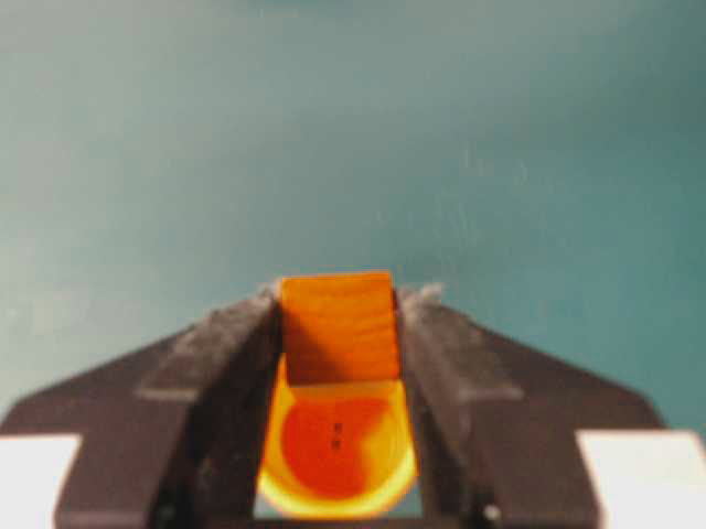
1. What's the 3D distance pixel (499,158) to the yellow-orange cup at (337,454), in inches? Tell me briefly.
Taking depth into account, pixel (499,158) and the yellow-orange cup at (337,454) are 5.8 inches apart.
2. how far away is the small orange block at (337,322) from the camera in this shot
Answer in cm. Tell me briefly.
Along the camera's viewing axis, the small orange block at (337,322) is 15.1 centimetres out.
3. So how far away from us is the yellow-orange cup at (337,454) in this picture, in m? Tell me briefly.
The yellow-orange cup at (337,454) sits 0.269 metres from the camera.
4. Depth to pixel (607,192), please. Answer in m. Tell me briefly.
Pixel (607,192) is at a depth of 0.312 metres.
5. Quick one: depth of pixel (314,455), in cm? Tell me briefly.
In this image, the depth of pixel (314,455) is roughly 26.5 centimetres.
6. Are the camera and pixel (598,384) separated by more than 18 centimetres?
nope
